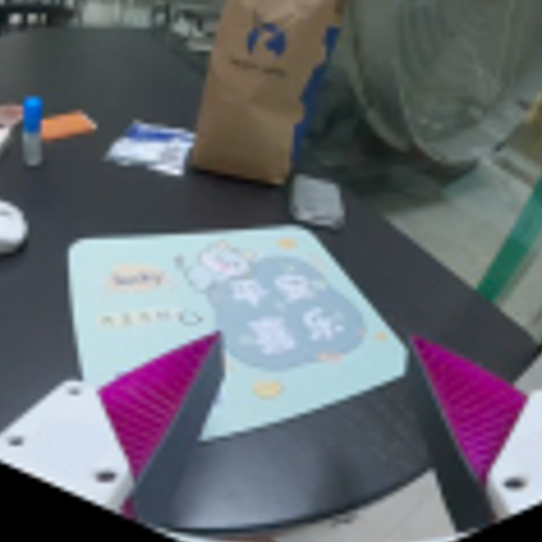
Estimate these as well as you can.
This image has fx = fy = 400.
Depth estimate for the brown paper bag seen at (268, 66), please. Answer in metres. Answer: 0.421
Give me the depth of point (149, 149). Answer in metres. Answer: 0.521
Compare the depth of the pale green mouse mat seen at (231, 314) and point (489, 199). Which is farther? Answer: point (489, 199)
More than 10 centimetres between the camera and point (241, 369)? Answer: Yes.
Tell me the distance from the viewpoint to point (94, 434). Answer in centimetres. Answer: 9.0
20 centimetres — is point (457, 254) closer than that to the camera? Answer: No.
